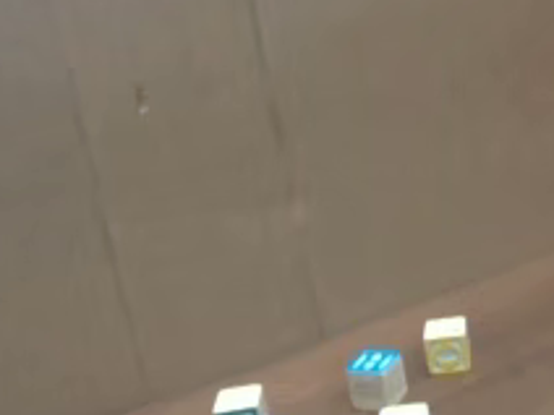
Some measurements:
(1) From where this photo was taken, how far away is the spot at pixel (307, 306)? Roughly is fine.
Solution: 705 millimetres
(2) Say the depth of the spot at pixel (215, 97). Roughly is fine.
Solution: 645 millimetres
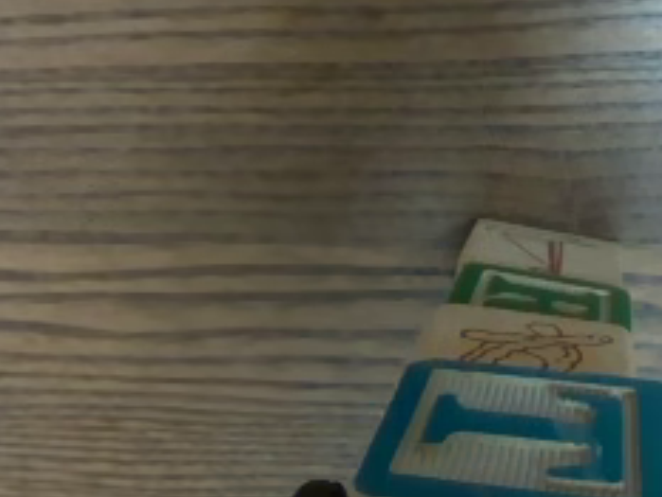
(3) From where this photo was taken, how far away is the spot at pixel (589, 103)? Roughly is fine.
Solution: 181 millimetres
(4) Say the depth of the spot at pixel (333, 9). Roughly is fine.
Solution: 191 millimetres
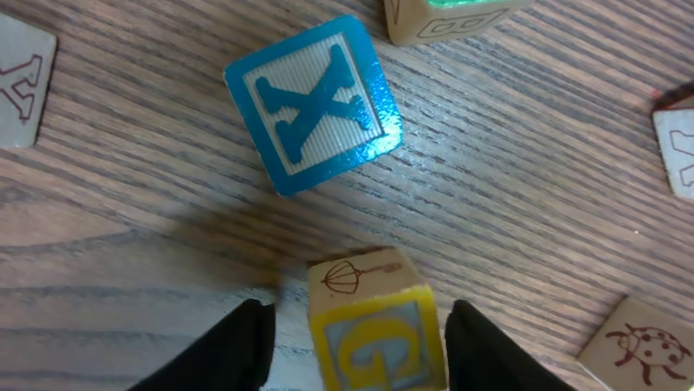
(5) From where this photo was taken, how far away is the spot at pixel (459, 186)? Roughly is fine.
Solution: 113 millimetres
(6) Say the depth of the spot at pixel (479, 201). Roughly is fine.
Solution: 114 millimetres
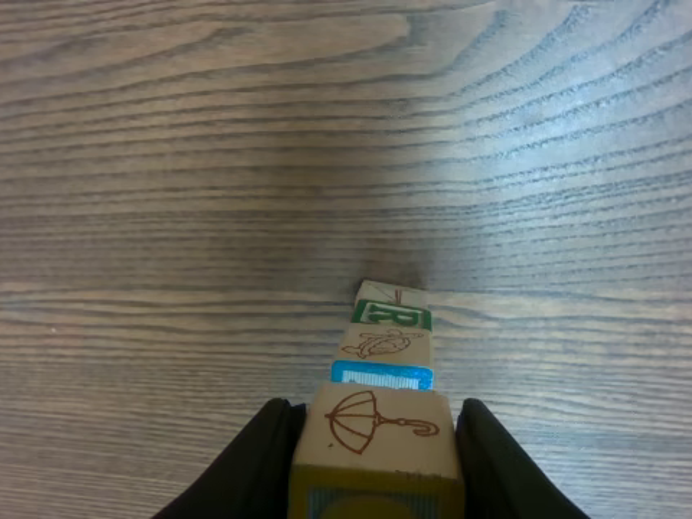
(7) From where this photo was taken, how far away is the spot at pixel (18, 116)? Roughly is fine.
Solution: 234 millimetres
(8) Say the depth of the spot at pixel (52, 437). Roughly is fine.
Solution: 275 millimetres
